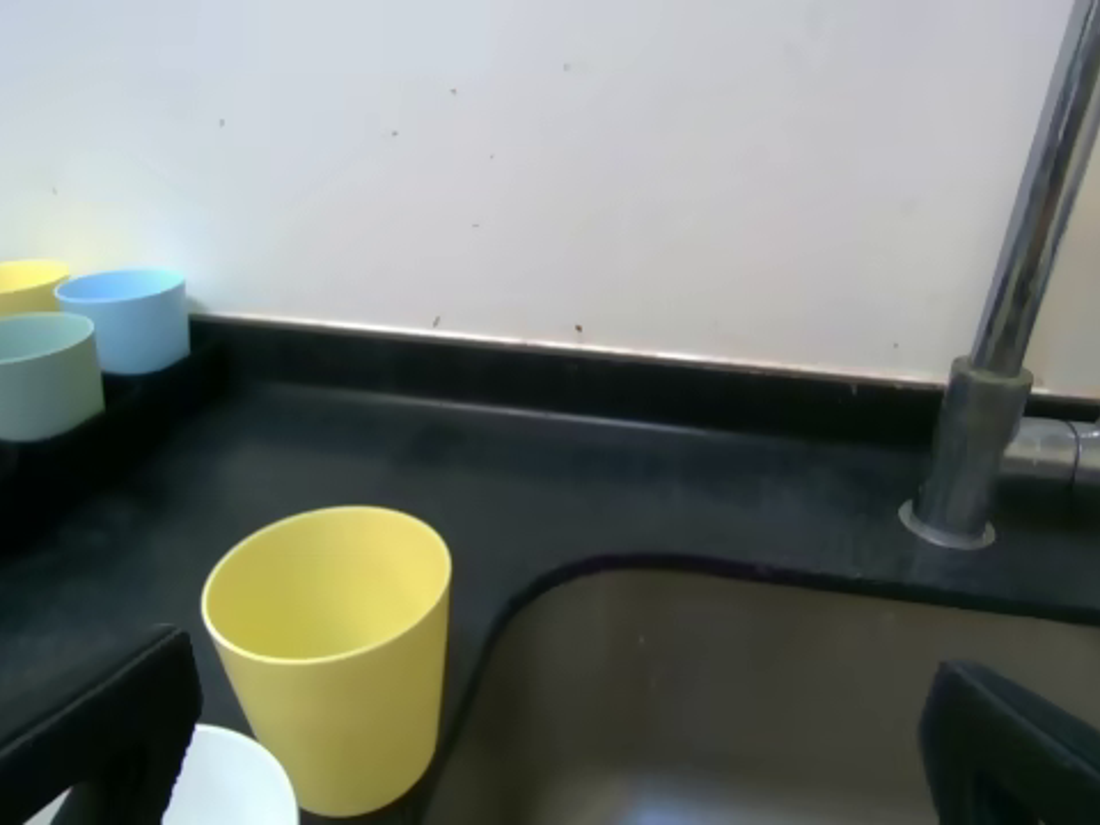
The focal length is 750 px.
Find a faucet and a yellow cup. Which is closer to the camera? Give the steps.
Faucet: pixel (988, 445), depth ≈ 37.6 cm
Yellow cup: pixel (326, 592), depth ≈ 27.5 cm
Comparison: 27.5 < 37.6
Closer to the camera: yellow cup
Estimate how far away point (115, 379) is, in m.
0.479
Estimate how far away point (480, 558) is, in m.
0.388
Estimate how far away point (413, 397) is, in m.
0.547
